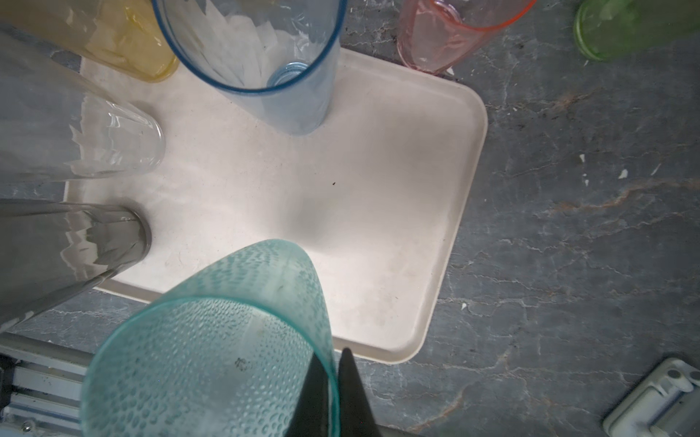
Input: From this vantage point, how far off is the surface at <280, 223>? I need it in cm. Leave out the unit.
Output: 25.3
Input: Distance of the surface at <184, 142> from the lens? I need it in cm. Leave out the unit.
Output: 24.4
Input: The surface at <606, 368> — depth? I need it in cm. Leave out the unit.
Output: 27.5
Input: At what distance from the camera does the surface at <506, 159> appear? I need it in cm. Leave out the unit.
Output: 25.1
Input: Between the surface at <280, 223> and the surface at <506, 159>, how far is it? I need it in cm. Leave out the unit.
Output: 23.9
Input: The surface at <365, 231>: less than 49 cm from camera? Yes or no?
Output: yes
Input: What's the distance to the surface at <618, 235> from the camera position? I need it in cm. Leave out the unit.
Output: 26.0
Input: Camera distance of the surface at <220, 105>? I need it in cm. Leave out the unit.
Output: 24.1
